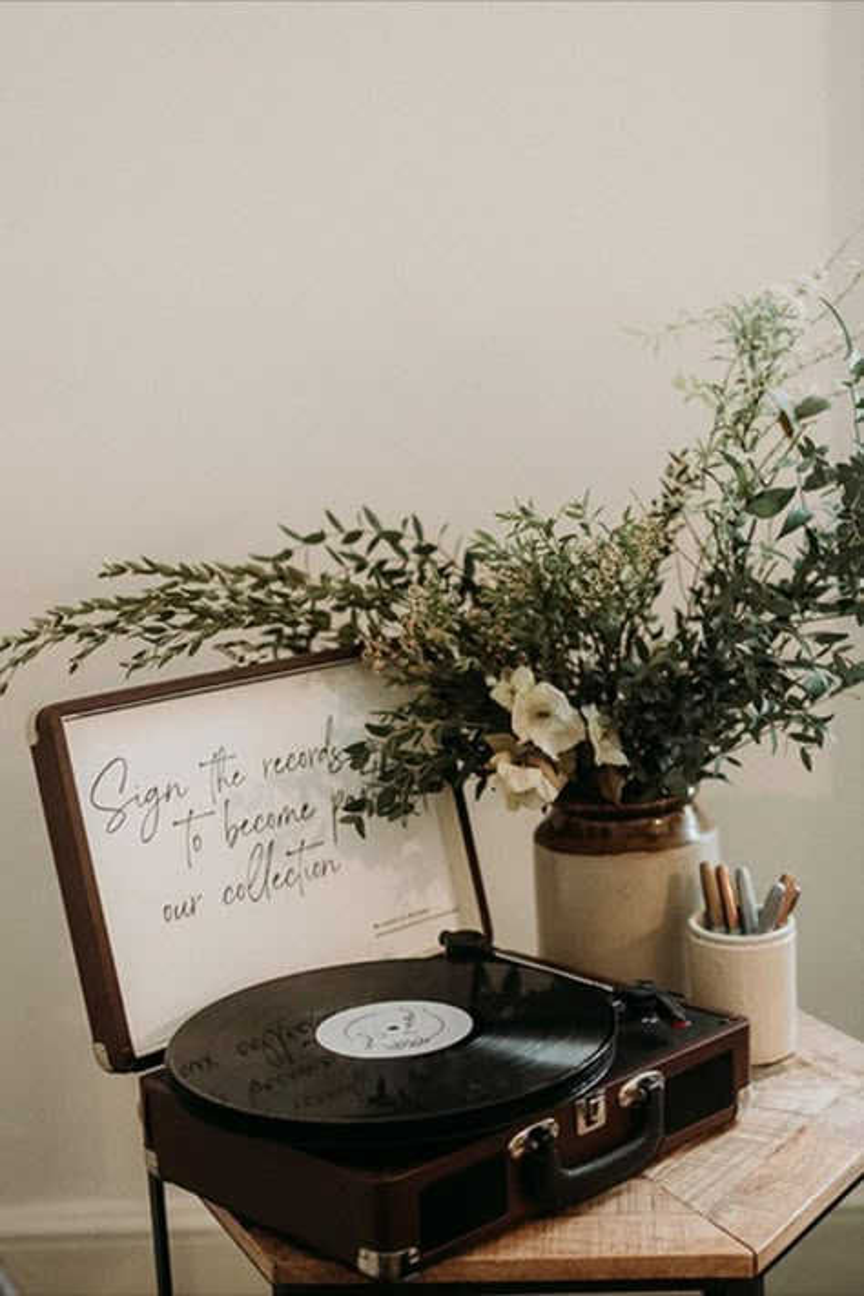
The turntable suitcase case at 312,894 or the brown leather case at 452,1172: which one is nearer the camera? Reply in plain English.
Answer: The brown leather case, by the look of it.
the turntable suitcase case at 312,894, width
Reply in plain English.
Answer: About 0.33m, judging by the image.
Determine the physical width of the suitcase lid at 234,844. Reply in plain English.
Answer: I'd put it at 0.30m.
